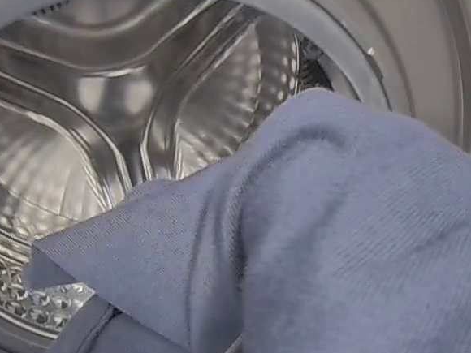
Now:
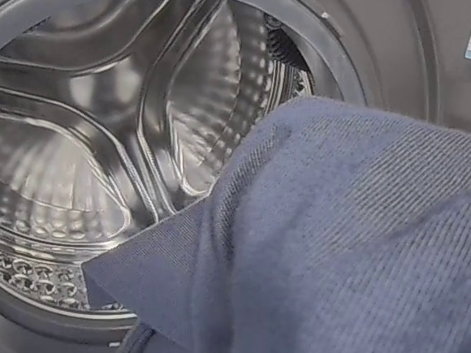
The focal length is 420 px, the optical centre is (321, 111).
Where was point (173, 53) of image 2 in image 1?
[191, 70]
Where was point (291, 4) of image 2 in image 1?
[335, 32]
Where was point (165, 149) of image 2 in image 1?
[166, 168]
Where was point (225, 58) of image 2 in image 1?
[243, 84]
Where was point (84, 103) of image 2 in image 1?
[91, 107]
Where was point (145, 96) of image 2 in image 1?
[155, 110]
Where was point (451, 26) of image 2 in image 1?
out of view
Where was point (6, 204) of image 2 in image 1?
out of view
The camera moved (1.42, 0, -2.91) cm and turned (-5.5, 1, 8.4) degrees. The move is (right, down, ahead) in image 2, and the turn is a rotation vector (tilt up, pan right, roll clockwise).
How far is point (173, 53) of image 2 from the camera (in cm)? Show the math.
In image 1: (191, 70)
Lens distortion: too large to triangulate
Estimated depth ≈ 49.3 cm
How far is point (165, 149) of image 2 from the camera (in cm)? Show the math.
In image 1: (166, 168)
Lens distortion: too large to triangulate
Estimated depth ≈ 53.1 cm
